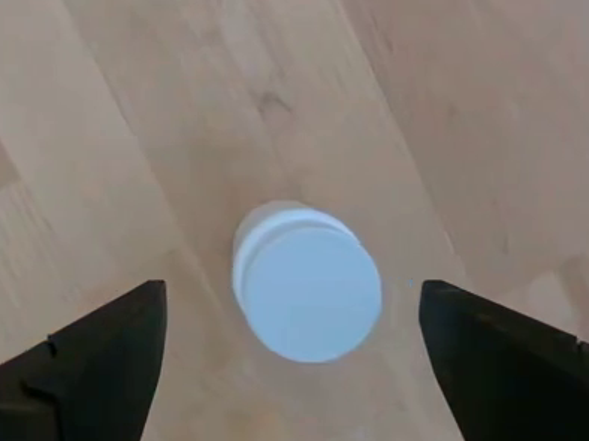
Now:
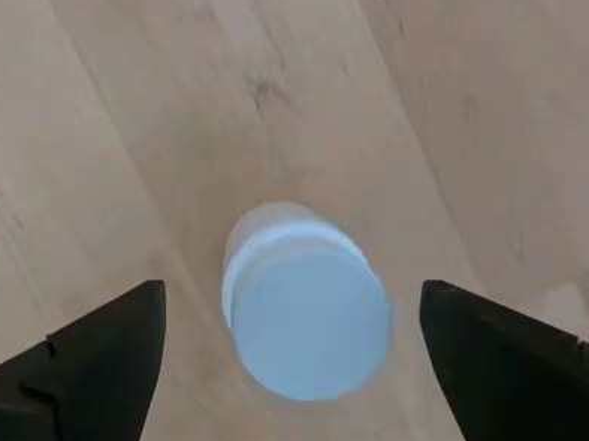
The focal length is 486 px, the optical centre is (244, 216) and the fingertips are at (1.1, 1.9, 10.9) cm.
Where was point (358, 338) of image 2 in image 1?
[353, 304]
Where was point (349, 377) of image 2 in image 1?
[346, 339]
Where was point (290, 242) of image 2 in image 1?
[291, 228]
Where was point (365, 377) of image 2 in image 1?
[360, 339]
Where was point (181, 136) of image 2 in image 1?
[193, 143]
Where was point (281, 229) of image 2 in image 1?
[282, 218]
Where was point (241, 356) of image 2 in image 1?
[253, 335]
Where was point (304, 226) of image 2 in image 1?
[303, 214]
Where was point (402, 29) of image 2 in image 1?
[391, 46]
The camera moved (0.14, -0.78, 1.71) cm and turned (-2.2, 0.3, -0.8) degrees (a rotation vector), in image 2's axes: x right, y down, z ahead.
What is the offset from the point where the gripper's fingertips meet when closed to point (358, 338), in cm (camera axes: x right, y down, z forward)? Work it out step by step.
Match in image 1: (353, 304)
Lens distortion: small
Corrected for the turn = (353, 304) rotated by (2.2, -0.3, 0.8) degrees = (349, 286)
Disparity in y = 286 - 338 = -52 px
Pixels from centre = 286 - 216 = 70 px
Depth = (focal length * move down - pixels from centre * move ahead) / disparity = (486 * (-0.78) - 70 * 1.71) / (-52) = (-379.08 - 119.7) / (-52) = -498.78 / (-52) = 9.6 cm
Right of the camera = (x - centre x) * depth / focal length = (358 - 244) * 9.6 / 486 = 2.3 cm
Down from the camera = (y - centre y) * depth / focal length = (338 - 216) * 9.6 / 486 = 2.4 cm
Offset = (right, down, depth) - fingertips = (2.3, 2.4, 9.6) - (1.1, 1.9, 10.9) = (1.2, 0.5, -1.3) cm
If I closed now, would that point be between the fingertips? yes
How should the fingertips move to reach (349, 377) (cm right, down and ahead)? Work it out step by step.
Match in image 1: (346, 339)
Lens distortion: small
Corrected for the turn = (346, 339) rotated by (2.2, -0.3, 0.8) degrees = (341, 321)
Disparity in y = 321 - 377 = -56 px
Pixels from centre = 321 - 216 = 105 px
Depth = (focal length * move down - pixels from centre * move ahead) / disparity = (486 * (-0.78) - 105 * 1.71) / (-56) = (-379.08 - 179.55) / (-56) = -558.63 / (-56) = 10.0 cm
Right of the camera = (x - centre x) * depth / focal length = (349 - 244) * 10.0 / 486 = 2.2 cm
Down from the camera = (y - centre y) * depth / focal length = (377 - 216) * 10.0 / 486 = 3.3 cm
Offset = (right, down, depth) - fingertips = (2.2, 3.3, 10.0) - (1.1, 1.9, 10.9) = (1.1, 1.4, -0.9) cm
If I closed now, would that point be between the fingertips? maybe
